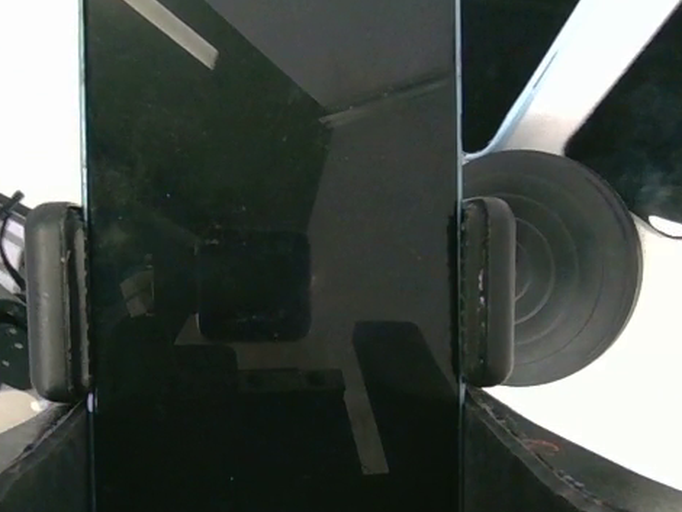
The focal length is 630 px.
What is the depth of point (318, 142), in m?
0.11
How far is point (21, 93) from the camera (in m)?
0.53
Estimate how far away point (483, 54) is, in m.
0.30
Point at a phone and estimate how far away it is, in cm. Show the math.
Location: (276, 153)
Edge pixels: (90, 299), (454, 294)
Span in pixels = √((454 − 90)² + (299 − 294)²) = 364 px
Real span ≈ 6.5 cm
Distance = focal length × real span ÷ span in pixels = 630 × 6.5 ÷ 364 = 11.2 cm
